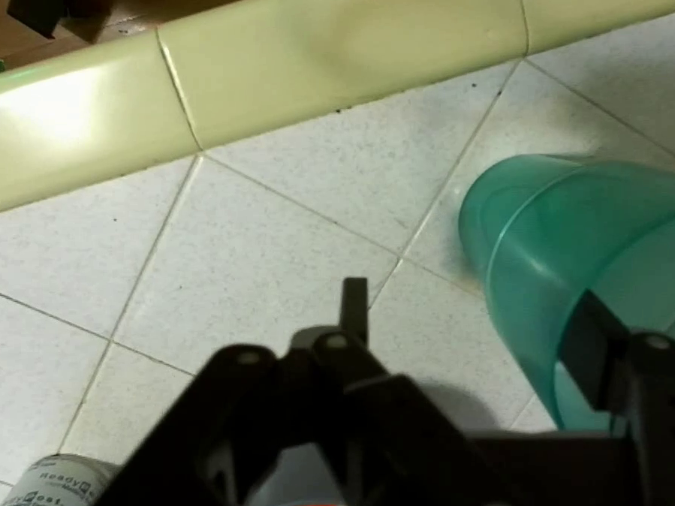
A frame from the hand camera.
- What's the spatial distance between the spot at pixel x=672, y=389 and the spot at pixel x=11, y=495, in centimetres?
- roughly 30.7 centimetres
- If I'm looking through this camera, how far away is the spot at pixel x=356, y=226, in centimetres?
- 27.0 centimetres.
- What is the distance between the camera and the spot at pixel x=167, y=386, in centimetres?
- Estimated at 29.5 centimetres.
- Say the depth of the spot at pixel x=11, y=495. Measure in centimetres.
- About 28.4 centimetres from the camera.
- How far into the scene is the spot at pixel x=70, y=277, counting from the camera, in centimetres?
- 27.2 centimetres.
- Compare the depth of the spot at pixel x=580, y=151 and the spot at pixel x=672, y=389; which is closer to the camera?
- It's the spot at pixel x=672, y=389.
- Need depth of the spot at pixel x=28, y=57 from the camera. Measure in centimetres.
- Close to 107.5 centimetres.
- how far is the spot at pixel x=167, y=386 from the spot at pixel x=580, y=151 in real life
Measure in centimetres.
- The distance is about 24.1 centimetres.
